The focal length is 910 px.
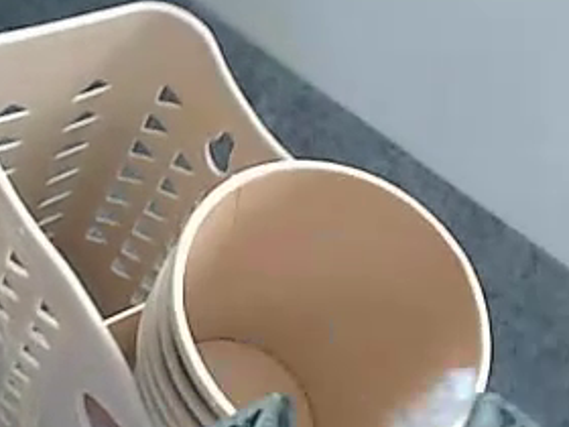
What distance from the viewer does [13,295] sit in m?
0.26

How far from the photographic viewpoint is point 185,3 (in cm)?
49.2

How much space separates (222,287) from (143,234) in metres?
0.10

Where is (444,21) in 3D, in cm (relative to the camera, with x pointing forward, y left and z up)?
(43.4, -7.6, 9.1)

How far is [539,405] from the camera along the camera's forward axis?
453mm

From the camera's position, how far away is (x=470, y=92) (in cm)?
45.6

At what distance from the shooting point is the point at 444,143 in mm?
487

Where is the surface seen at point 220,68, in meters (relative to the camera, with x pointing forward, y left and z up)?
(0.266, 0.018, 0.041)

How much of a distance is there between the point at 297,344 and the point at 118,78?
0.10 metres

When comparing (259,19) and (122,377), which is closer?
(122,377)

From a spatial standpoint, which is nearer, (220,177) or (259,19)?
(220,177)

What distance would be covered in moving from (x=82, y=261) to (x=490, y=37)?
0.698ft

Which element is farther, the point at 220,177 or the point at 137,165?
the point at 137,165

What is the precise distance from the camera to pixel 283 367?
0.28m

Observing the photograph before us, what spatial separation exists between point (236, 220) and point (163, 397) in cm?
4.6

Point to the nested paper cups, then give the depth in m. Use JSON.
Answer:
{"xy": [330, 285], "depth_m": 0.247}

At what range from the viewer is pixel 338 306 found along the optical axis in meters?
0.25

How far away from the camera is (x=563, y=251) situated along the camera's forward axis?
1.646 feet
